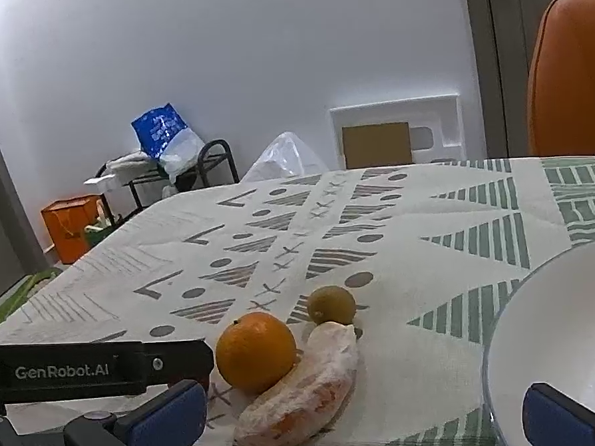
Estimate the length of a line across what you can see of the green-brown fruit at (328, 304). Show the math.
True size: about 2.8 cm
Edges: (307, 304), (355, 305)
Apparent size = sqrt((355 - 307)^2 + (305 - 304)^2) = 48 px
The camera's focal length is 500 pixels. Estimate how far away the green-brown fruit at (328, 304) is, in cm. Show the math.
Depth = focal length * true size / apparent size = 500 * 2.8 / 48 = 29.2 cm
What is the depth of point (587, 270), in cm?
23.6
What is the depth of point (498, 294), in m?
0.273
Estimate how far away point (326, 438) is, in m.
0.219
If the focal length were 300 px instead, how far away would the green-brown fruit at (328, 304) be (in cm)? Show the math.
Depth = focal length * true size / apparent size = 300 * 2.8 / 48 = 17.5 cm
